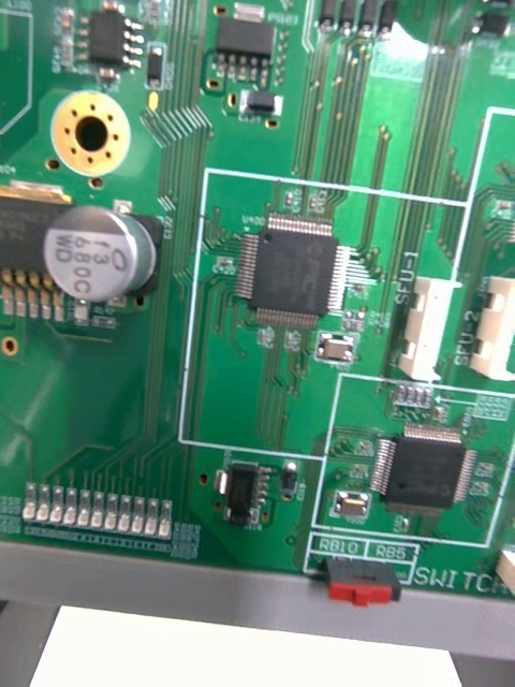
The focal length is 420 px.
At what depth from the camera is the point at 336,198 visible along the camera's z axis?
2.05 inches

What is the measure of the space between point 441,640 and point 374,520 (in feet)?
0.08

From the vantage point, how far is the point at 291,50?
4.9 cm

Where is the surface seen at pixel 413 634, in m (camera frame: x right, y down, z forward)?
(0.025, 0.046, 0.066)

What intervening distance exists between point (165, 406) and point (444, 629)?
2.20 inches

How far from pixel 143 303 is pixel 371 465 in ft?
0.13

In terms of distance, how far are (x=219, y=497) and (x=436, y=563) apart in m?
0.03

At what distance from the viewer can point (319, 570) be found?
0.208 ft

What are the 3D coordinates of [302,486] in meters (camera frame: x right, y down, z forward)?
(0.007, 0.020, 0.060)

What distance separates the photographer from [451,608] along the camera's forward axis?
0.06 meters

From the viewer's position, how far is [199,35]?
49mm

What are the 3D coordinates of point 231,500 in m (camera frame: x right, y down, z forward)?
(-0.003, 0.022, 0.060)

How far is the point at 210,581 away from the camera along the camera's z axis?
6.4 cm

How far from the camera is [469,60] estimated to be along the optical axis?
4.9 centimetres

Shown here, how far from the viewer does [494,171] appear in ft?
0.17

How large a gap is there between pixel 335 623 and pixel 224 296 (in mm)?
54

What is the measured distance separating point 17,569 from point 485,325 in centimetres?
7.7

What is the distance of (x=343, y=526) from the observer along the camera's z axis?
62 mm
